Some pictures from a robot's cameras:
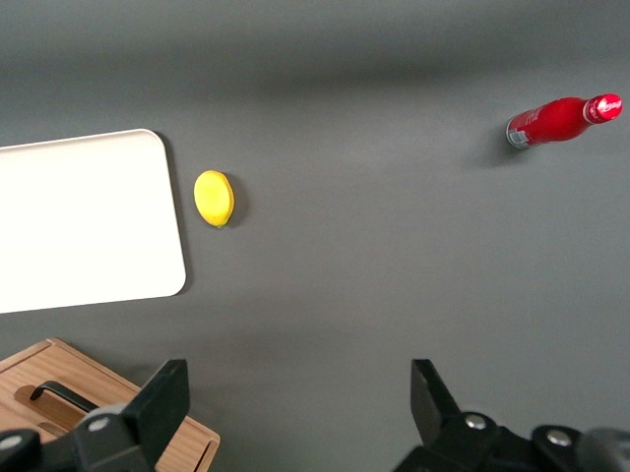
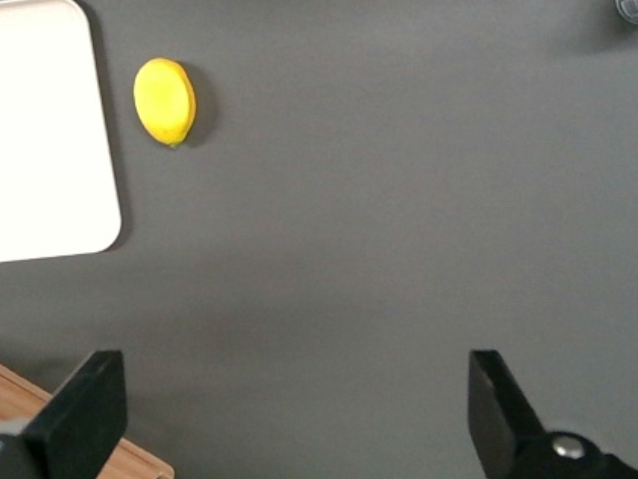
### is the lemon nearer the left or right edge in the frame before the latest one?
left

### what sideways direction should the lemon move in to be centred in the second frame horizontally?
right

